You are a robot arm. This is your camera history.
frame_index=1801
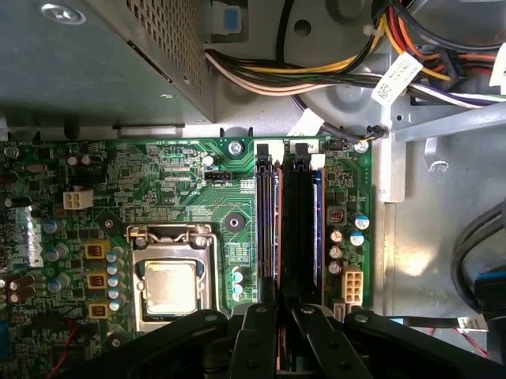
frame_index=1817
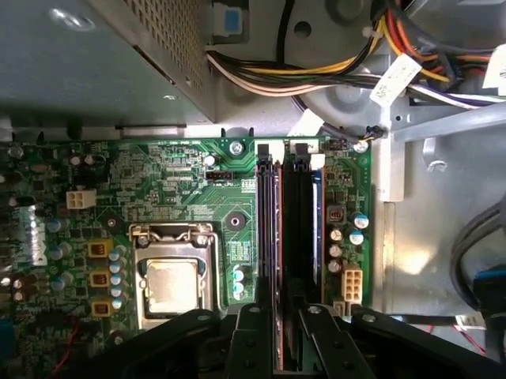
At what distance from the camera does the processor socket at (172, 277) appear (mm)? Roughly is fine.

185 millimeters or so.

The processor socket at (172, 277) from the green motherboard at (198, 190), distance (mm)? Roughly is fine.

They're about 54 millimeters apart.

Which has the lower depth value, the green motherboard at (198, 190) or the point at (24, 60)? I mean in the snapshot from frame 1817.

Looks like the point at (24, 60).

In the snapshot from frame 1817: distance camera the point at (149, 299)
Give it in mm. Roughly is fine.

About 187 millimeters from the camera.

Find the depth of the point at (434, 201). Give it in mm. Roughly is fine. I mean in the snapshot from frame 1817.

Around 200 millimeters.

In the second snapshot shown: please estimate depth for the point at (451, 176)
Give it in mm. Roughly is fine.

Close to 198 millimeters.

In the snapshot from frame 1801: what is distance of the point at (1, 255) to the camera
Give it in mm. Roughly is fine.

I'd estimate 189 millimeters.

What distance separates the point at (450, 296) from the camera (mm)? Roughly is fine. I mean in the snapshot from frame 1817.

Looks like 205 millimeters.

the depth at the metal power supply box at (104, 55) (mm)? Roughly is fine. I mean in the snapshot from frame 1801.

It's 71 millimeters away.

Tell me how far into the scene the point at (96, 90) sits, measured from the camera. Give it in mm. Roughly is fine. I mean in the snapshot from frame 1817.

Depth: 103 millimeters.

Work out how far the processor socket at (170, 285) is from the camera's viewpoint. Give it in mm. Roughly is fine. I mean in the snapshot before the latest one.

Somewhere near 183 millimeters.

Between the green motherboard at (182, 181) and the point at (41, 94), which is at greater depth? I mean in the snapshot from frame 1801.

The green motherboard at (182, 181) is the more distant one.

